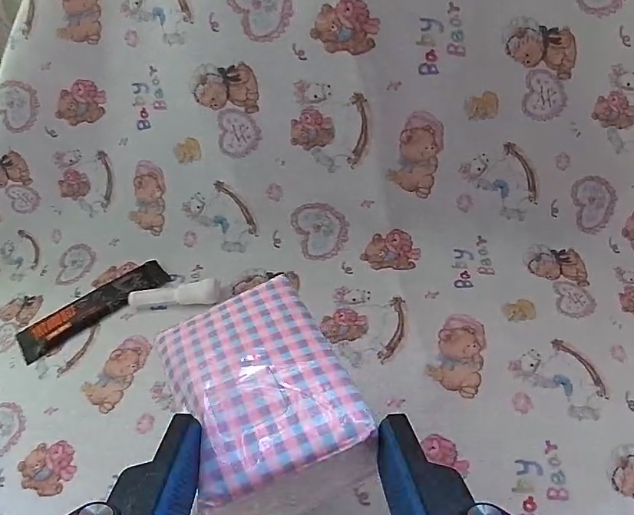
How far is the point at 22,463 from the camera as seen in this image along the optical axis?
17.5 cm

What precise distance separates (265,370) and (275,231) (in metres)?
0.161

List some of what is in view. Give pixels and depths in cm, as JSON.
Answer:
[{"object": "pink-checked tissue pack", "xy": [272, 377], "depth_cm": 12.3}, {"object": "chair", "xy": [444, 17], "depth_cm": 20.2}]

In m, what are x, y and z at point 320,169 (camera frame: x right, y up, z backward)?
(0.002, 0.049, -0.258)

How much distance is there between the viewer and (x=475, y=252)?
0.259 m

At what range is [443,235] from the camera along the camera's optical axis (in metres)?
0.264

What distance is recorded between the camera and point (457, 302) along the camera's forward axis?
233 mm

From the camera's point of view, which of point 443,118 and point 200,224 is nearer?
point 443,118

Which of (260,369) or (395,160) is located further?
(395,160)

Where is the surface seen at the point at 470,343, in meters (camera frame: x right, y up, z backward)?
(0.072, -0.039, -0.211)

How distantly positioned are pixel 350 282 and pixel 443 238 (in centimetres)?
6.1

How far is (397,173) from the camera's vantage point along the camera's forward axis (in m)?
0.252

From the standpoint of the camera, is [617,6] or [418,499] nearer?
[418,499]

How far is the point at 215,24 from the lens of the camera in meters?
0.221

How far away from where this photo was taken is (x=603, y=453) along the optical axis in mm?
156

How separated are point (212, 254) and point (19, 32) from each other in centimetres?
18.7

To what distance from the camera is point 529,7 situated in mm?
188
